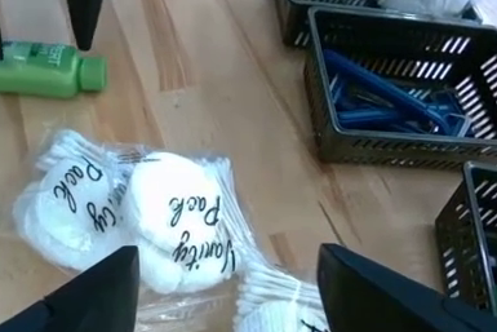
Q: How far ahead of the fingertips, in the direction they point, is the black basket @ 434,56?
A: 250 millimeters
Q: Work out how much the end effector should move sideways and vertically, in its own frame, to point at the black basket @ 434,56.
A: 174 millimeters to the right and 43 millimeters up
